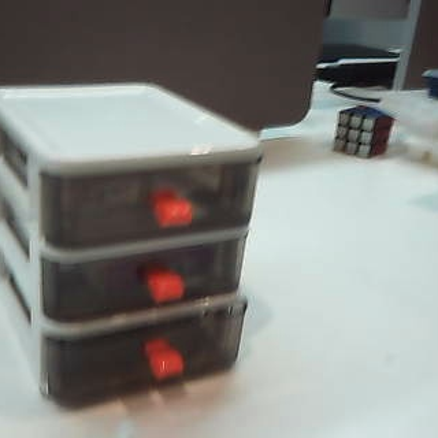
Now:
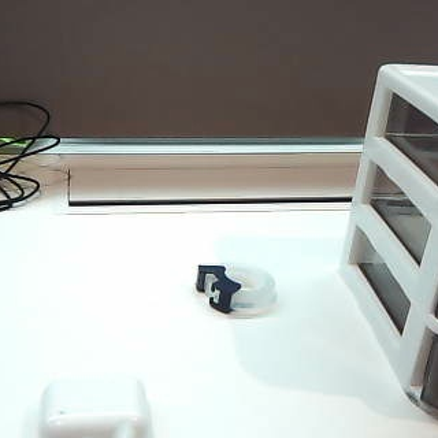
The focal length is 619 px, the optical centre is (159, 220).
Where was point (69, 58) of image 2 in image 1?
out of view
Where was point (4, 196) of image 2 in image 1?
out of view
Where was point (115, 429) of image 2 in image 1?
out of view
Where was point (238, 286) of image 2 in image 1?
out of view
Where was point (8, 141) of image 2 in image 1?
out of view
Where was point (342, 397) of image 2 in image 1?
out of view
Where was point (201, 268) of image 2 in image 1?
out of view
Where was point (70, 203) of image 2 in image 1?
out of view
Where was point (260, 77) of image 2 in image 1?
out of view
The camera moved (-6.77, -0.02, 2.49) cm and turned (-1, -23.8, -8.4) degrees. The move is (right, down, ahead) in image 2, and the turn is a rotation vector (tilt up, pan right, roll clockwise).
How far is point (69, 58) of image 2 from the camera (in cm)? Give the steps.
Same point in image 1: out of view, so can't triangulate
Depth by eye ≈ 61.7 cm
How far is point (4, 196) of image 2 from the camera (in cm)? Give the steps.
Same point in image 1: out of view, so can't triangulate
Depth by eye ≈ 56.3 cm
